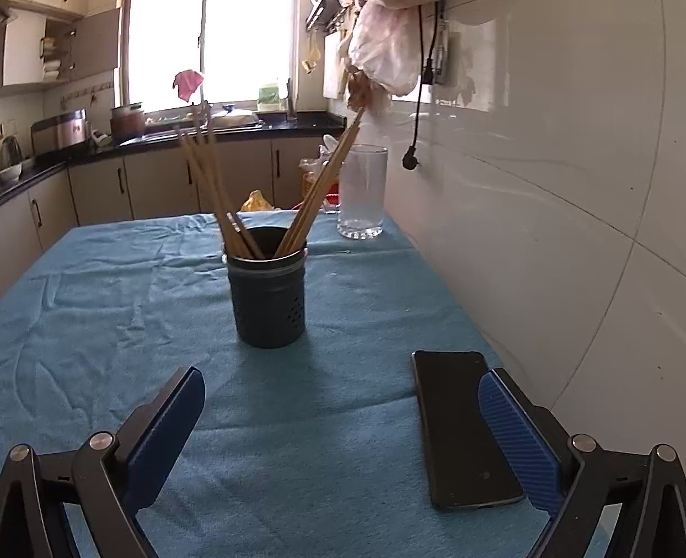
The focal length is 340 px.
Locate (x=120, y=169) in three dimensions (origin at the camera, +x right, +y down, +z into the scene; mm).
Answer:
(-1064, -517, 1303)

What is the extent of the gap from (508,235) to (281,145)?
1.224 m

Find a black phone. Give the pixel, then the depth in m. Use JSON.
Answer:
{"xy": [461, 426], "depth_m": 0.239}

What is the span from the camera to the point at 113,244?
20.18 inches

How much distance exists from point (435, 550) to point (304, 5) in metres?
2.259

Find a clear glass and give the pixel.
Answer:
[362, 192]

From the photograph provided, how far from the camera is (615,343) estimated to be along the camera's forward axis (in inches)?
10.81

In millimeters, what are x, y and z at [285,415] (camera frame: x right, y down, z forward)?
(-46, 112, 258)

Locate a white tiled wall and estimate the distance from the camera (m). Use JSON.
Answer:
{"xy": [596, 200], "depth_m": 0.292}

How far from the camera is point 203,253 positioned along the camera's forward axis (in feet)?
1.618

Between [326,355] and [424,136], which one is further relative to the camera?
[424,136]

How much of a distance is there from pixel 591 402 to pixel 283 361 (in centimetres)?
35.9

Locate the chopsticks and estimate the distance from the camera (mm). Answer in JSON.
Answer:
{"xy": [317, 189], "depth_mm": 301}

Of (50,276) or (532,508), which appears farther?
(50,276)

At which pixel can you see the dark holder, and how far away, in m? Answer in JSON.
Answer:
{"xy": [268, 288], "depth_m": 0.293}

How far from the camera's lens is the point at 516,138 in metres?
0.413

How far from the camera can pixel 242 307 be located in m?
0.309

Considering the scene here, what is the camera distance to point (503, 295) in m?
0.486

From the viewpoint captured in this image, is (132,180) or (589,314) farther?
(132,180)

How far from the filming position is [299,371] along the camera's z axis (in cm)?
30.3

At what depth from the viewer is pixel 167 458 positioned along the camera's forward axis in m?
0.077

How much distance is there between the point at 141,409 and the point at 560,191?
0.447 meters
